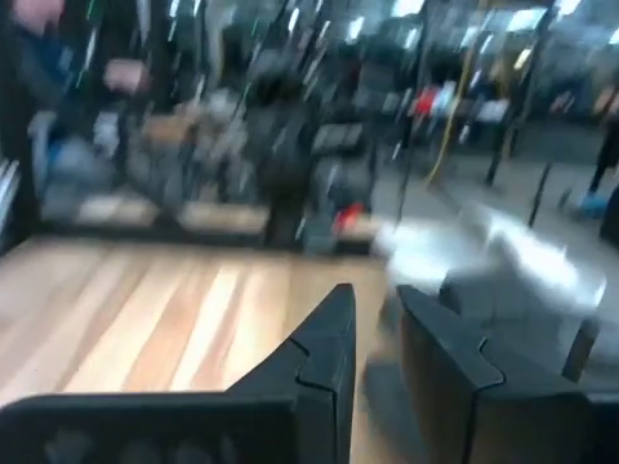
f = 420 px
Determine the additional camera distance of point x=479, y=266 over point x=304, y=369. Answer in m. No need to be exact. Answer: 0.4 meters.
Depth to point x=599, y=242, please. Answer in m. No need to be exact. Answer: 3.1 meters.
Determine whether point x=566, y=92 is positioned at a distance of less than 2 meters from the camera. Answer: No.
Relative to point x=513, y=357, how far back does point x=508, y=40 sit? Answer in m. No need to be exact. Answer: 3.6 meters.
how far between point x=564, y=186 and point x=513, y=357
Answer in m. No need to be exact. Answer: 5.2 meters.
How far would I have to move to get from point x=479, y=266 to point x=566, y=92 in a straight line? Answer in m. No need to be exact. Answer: 4.4 meters.
